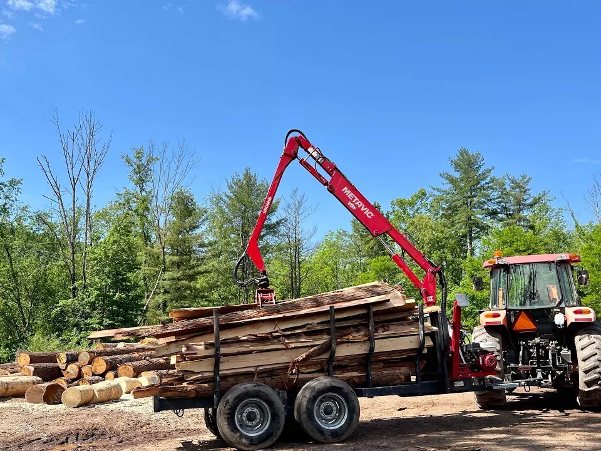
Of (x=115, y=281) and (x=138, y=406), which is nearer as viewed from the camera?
(x=138, y=406)

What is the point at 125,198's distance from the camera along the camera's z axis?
39.3m

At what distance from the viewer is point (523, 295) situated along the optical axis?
11027mm

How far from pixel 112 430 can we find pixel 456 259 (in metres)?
35.7

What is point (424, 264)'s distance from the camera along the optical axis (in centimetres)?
1179

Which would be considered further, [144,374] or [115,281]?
[115,281]

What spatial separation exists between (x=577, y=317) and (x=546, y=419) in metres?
1.84

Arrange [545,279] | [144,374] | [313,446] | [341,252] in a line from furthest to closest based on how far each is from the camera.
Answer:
[341,252], [144,374], [545,279], [313,446]

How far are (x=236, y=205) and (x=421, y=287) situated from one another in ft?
86.2

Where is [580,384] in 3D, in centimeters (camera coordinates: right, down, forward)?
(463, 264, 969)

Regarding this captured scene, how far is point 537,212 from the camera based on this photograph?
2112 inches

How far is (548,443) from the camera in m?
7.59

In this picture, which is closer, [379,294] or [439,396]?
[379,294]

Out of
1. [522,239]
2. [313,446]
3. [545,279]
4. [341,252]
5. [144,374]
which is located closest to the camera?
[313,446]

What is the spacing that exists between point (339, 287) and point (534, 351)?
39816 millimetres

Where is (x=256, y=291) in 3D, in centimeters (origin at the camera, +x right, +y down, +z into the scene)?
(-78, 119, 1034)

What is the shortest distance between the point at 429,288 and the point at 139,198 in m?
30.1

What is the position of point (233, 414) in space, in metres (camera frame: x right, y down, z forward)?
(-0.93, 2.62, 7.93)

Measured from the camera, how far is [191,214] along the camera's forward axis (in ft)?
113

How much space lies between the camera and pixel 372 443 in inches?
320

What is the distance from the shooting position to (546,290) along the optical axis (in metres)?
11.0

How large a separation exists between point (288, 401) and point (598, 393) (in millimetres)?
5158

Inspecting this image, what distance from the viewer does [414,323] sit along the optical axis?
898 centimetres
